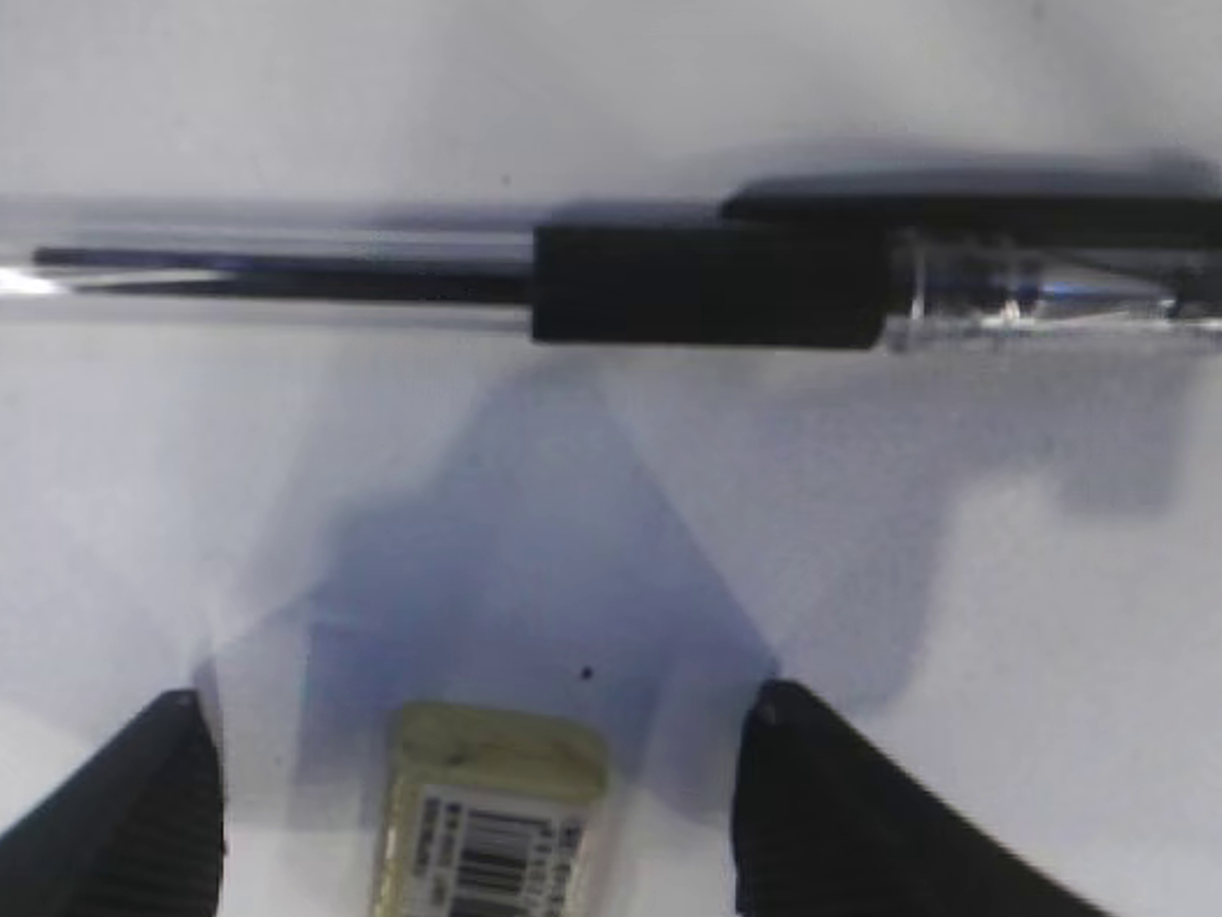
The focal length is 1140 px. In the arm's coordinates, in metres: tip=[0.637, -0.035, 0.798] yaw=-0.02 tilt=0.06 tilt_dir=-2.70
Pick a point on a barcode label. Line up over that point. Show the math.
Barcode label: at (485, 869)
Going straight down, the gripper lands at: (471, 718)
Error right in the picture ≈ 0.002 m
Error up in the picture ≈ -0.009 m
Picture right, in the arm's axes = (cos(yaw), sin(yaw)) = (cos(-0.02), sin(-0.02)) = (1.000, -0.020)
Picture up, in the arm's axes = (-sin(yaw), cos(yaw)) = (0.020, 1.000)
Move = error right × picture right + error up × picture up = 0.002 × (1.000, -0.020) + (-0.009) × (0.020, 1.000) = (0.002, -0.009) m
New position = tip + move = (0.637, -0.035) + (0.002, -0.009) = (0.639, -0.044) m
Length of the move = √(0.002² + (-0.009)²) = 0.009 m
Lined up before moving (within 0.02 m)? 0.009 < 0.02, so yes
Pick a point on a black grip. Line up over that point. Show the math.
Black grip: at (711, 285)
Going straight down, the gripper lands at: (471, 718)
Error right in the picture ≈ 0.021 m
Error up in the picture ≈ 0.048 m
Picture right, in the arm's axes = (cos(yaw), sin(yaw)) = (cos(-0.02), sin(-0.02)) = (1.000, -0.020)
Picture up, in the arm's axes = (-sin(yaw), cos(yaw)) = (0.020, 1.000)
Move = error right × picture right + error up × picture up = 0.021 × (1.000, -0.020) + 0.048 × (0.020, 1.000) = (0.022, 0.048) m
New position = tip + move = (0.637, -0.035) + (0.022, 0.048) = (0.659, 0.013) m
Length of the move = √(0.022² + 0.048²) = 0.053 m
Lined up before moving (within 0.02 m)? 0.053 ≥ 0.02, so no
